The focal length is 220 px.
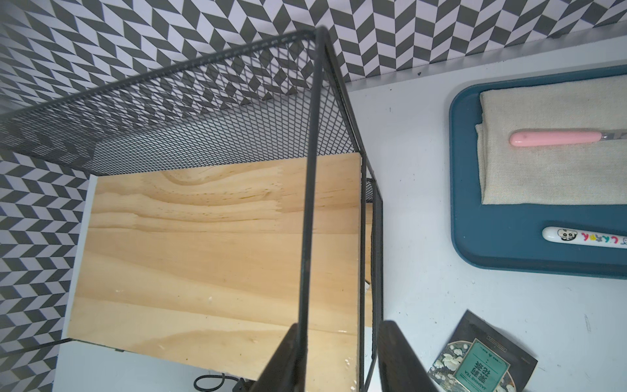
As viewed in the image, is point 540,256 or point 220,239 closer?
point 220,239

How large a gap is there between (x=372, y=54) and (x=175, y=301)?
1.238 ft

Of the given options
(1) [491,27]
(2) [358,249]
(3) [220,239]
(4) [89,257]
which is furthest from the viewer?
(1) [491,27]

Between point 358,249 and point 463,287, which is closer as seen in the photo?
point 358,249

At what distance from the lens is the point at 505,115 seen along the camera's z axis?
294mm

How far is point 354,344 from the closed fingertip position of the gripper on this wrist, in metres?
0.064

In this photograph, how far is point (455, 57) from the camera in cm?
33.0

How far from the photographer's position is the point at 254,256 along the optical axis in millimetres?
184

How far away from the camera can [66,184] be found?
1.752 feet

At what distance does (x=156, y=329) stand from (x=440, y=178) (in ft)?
1.184

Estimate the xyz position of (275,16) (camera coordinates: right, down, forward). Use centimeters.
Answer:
(-5.7, -21.5, 27.5)

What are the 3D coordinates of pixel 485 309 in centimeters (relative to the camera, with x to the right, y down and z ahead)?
(20.0, 12.3, 26.6)

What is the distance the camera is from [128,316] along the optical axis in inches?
8.06

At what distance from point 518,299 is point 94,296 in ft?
1.525

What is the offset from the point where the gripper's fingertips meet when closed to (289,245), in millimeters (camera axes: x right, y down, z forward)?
(-29, -17, 80)

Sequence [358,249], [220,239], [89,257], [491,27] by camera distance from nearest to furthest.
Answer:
[358,249]
[220,239]
[89,257]
[491,27]

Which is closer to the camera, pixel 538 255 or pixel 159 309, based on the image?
pixel 159 309

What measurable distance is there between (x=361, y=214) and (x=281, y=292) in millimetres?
84

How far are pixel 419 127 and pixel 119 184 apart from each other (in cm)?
39.4

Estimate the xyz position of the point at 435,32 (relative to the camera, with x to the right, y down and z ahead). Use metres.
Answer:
(0.156, -0.212, 0.297)

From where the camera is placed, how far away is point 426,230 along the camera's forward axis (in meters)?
0.301

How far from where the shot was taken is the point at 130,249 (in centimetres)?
22.0

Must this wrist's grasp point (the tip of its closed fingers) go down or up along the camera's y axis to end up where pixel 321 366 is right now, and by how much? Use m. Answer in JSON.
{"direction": "down", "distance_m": 0.051}

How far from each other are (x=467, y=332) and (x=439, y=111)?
281mm

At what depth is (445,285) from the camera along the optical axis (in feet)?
0.926

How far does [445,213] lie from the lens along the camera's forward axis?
0.299m

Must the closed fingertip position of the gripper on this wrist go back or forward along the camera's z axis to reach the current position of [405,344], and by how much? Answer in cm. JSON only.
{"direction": "back", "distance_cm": 2.0}
